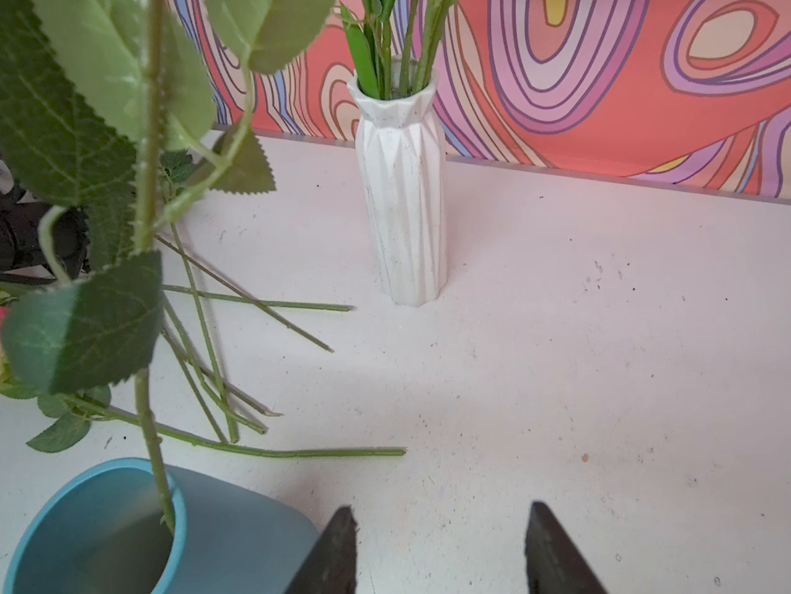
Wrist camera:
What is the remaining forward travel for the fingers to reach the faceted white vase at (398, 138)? Approximately 29.6 cm.
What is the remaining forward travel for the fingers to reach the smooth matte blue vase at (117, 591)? Approximately 6.9 cm.
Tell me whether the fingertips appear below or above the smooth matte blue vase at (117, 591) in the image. The fingertips appear above the smooth matte blue vase at (117, 591) in the image.
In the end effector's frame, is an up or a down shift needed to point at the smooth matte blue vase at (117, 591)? For pointing at the smooth matte blue vase at (117, 591), the required vertical shift in gripper coordinates is down.
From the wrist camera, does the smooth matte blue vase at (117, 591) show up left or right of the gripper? For the smooth matte blue vase at (117, 591), it's left.
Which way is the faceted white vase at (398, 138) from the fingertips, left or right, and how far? Probably 3.6 cm left.
